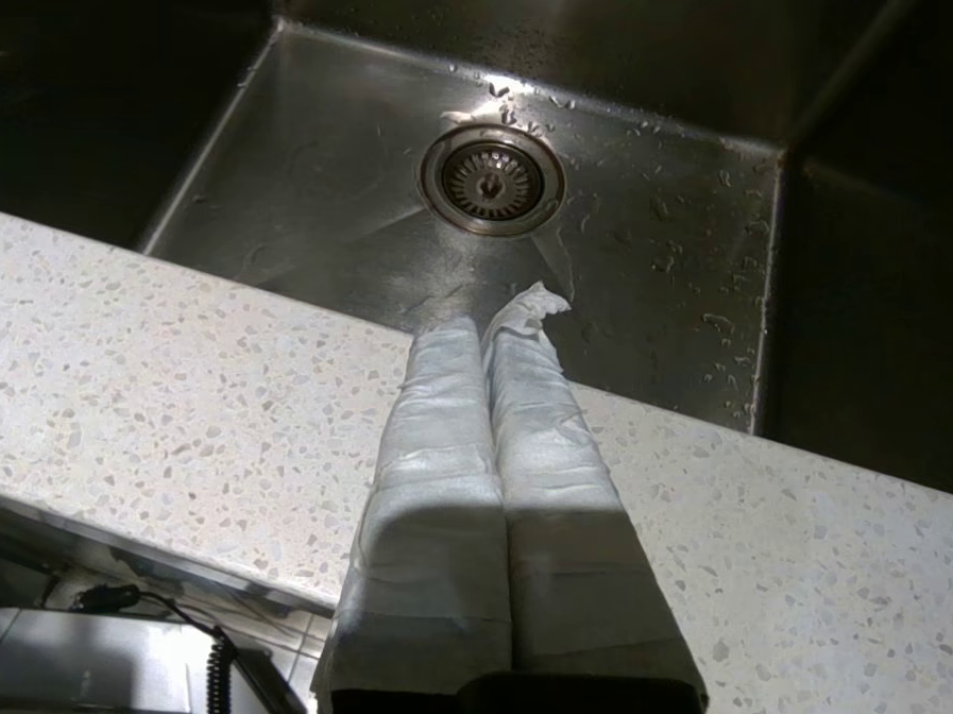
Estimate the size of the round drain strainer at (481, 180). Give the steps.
Real size: about 12.5 cm
Edge pixels: (421, 180), (562, 180)
Size in the image = 562 - 421 = 141 px
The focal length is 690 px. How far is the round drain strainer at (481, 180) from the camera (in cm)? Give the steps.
Distance from the camera = focal length * real size / size in the image = 690 * 12.5 / 141 = 61.2 cm
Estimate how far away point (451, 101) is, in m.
0.64
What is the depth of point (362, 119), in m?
0.63
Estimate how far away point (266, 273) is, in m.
0.55
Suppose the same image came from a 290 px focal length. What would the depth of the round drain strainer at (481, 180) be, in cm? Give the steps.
Distance from the camera = focal length * real size / size in the image = 290 * 12.5 / 141 = 25.7 cm
